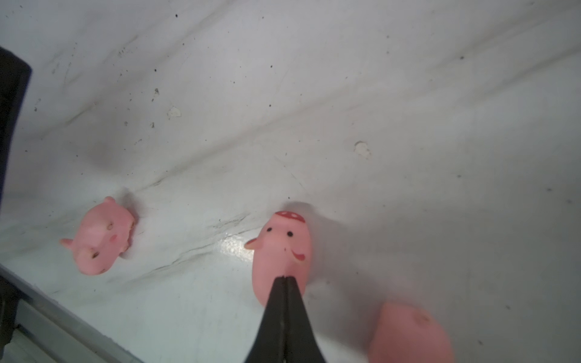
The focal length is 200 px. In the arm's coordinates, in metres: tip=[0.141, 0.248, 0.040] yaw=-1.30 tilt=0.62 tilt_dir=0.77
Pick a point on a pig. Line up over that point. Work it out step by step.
Pig: pixel (280, 248)
Going straight down, the gripper lands at: (296, 264)
Error right in the image ≈ -0.002 m
Error up in the image ≈ 0.015 m
Image right, in the arm's axes = (cos(yaw), sin(yaw)) = (cos(-1.30), sin(-1.30)) = (0.267, -0.964)
Image up, in the arm's axes = (-sin(yaw), cos(yaw)) = (0.964, 0.267)
Move = error right × image right + error up × image up = -0.002 × (0.267, -0.964) + 0.015 × (0.964, 0.267) = (0.014, 0.006) m
Goal = tip + move = (0.141, 0.248) + (0.014, 0.006) = (0.155, 0.254) m
Length of the move = √(0.014² + 0.006²) = 0.015 m
Lined up before the move (within 0.02 m)? 0.015 < 0.02, so yes
